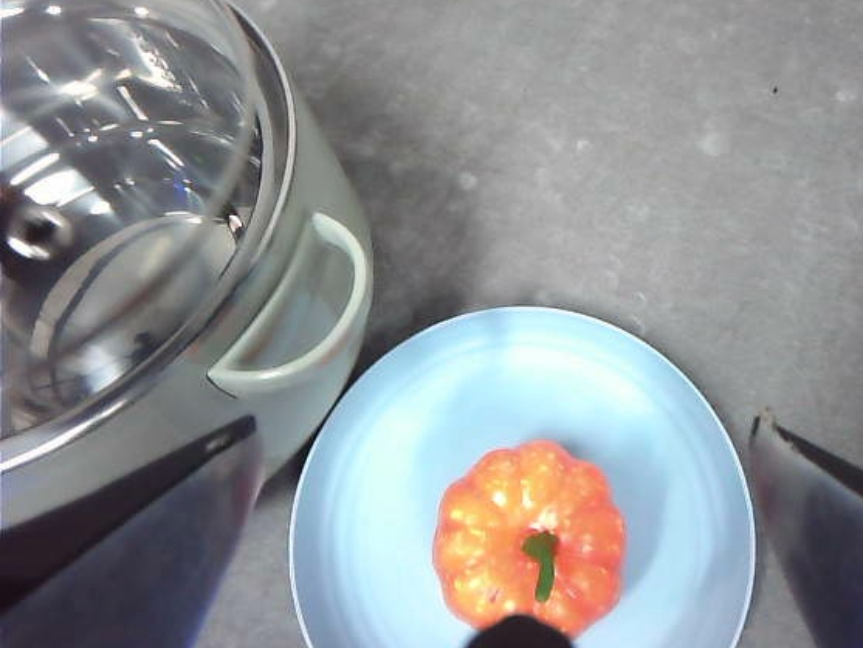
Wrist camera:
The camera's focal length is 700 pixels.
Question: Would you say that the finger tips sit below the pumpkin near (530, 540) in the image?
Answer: No

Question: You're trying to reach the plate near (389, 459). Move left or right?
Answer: Left

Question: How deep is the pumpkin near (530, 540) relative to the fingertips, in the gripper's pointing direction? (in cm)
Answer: 10.1 cm

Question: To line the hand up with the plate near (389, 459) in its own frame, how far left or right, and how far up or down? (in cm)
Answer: 5.7 cm left / 12.4 cm down

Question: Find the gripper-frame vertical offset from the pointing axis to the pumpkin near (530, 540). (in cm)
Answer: 11.0 cm down

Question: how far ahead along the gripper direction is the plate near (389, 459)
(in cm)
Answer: 17.5 cm

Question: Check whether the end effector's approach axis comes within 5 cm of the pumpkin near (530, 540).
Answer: No

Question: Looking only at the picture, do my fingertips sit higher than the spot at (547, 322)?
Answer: No

